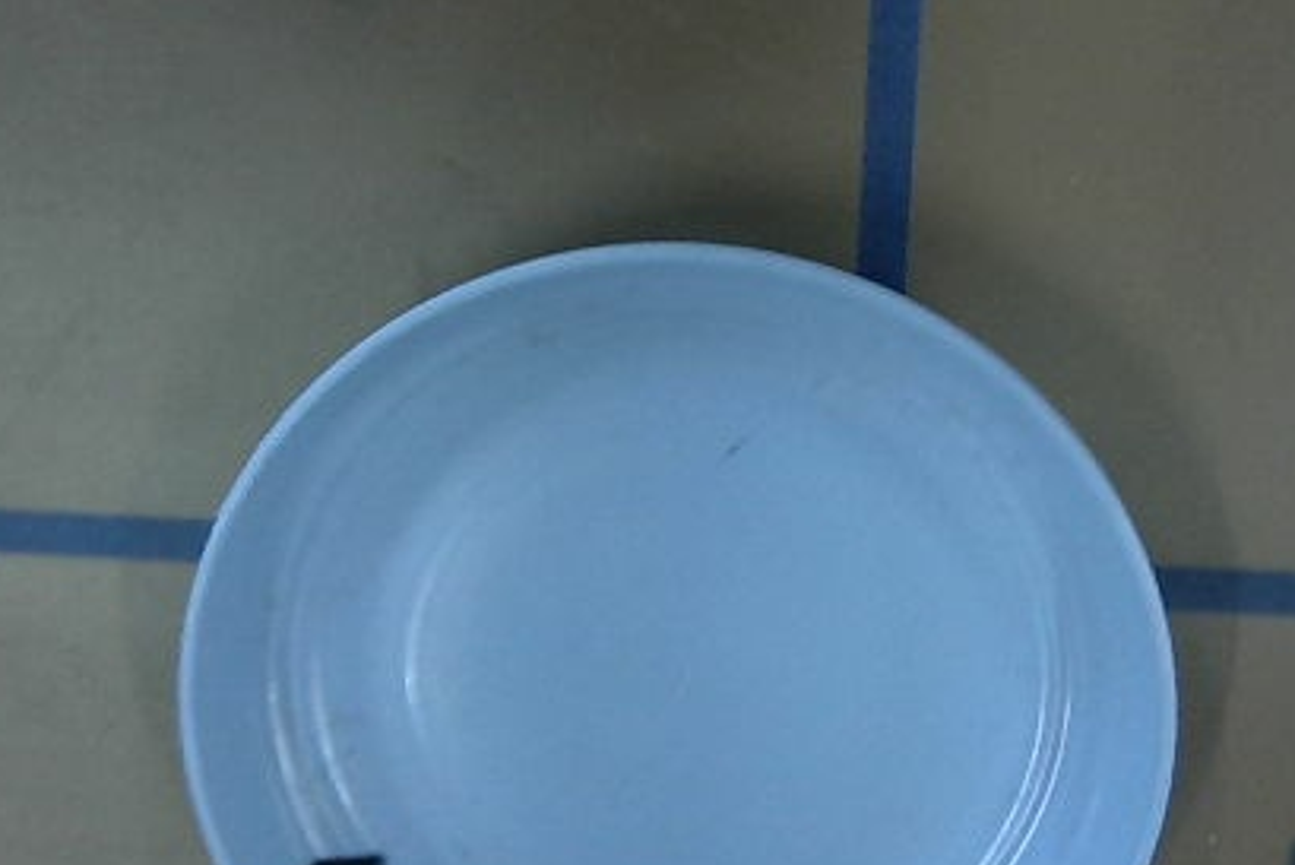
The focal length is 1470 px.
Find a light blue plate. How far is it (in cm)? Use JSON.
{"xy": [669, 600], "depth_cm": 29.7}
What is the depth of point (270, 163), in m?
0.284
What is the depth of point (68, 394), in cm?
29.8
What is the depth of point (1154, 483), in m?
0.289
